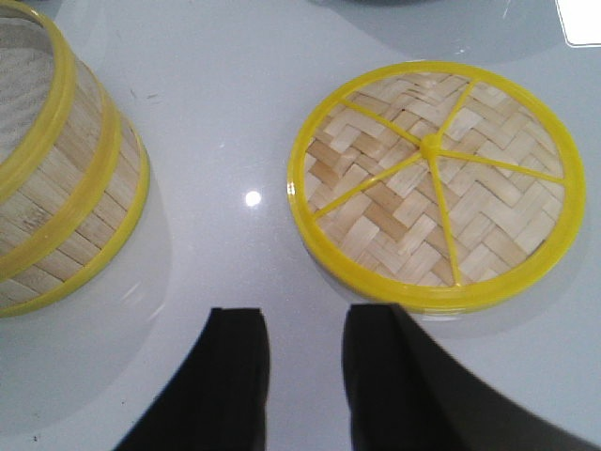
In this picture, how far from the camera is point <305, 69> (millimetres)? Just the number.
Answer: 452
If you stretched a string from point <511, 125> straight to point <305, 69>, how long would it be (millimetres)? Just the number.
Answer: 197
What's the z-distance of point <511, 125> from the camera (millimetres)? Just the number.
Answer: 357
Order point <131, 97> and point <41, 133> by distance to the camera: which is closest?
Answer: point <41, 133>
Next: point <469, 258> or point <543, 15>, which is closer to the camera?
Answer: point <469, 258>
does point <225, 155> exceed 200 mm in distance from the camera
True or false?
Answer: True
Estimate how far point <41, 133> lies from point <131, 97> in the physical scene. Report lengths in millimetres. Just the number.
Answer: 194
